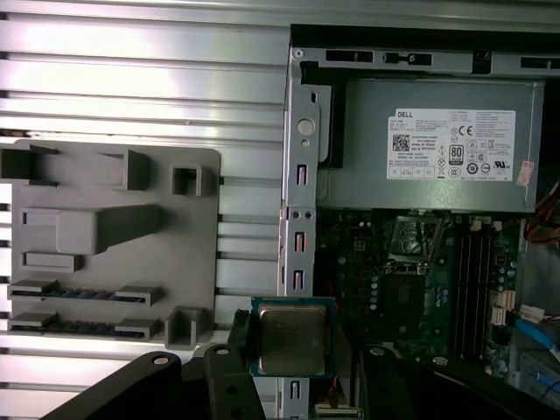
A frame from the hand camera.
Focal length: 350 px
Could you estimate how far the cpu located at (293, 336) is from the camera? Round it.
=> ~15 centimeters
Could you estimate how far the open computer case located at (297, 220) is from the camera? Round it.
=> ~20 centimeters
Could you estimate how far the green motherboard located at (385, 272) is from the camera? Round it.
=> ~36 centimeters
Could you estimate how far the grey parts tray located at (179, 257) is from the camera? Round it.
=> ~37 centimeters
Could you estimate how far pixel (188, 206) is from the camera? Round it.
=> ~36 centimeters
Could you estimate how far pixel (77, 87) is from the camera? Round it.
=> ~36 centimeters
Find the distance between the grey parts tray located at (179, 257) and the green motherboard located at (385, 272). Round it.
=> ~22 centimeters
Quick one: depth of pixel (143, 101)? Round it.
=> ~36 centimeters
